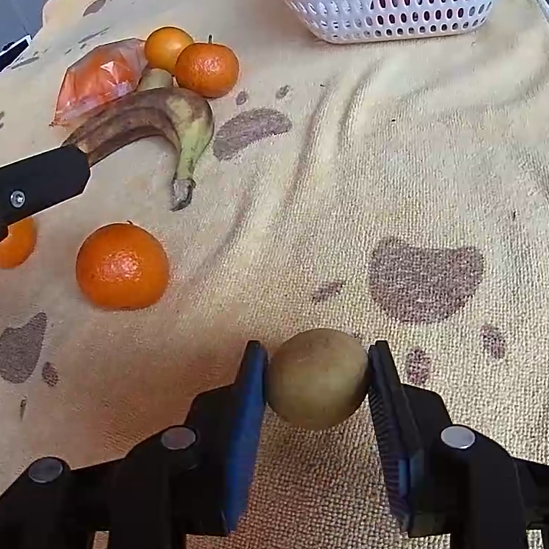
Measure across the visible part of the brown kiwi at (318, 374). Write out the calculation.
Actual size ≈ 2.8 cm
Endpoints: (318, 328), (318, 431)
Size in pixels = 431 − 328 = 103 px
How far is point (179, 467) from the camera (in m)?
0.072
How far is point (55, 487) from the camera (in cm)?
6.2
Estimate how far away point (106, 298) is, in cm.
16.5
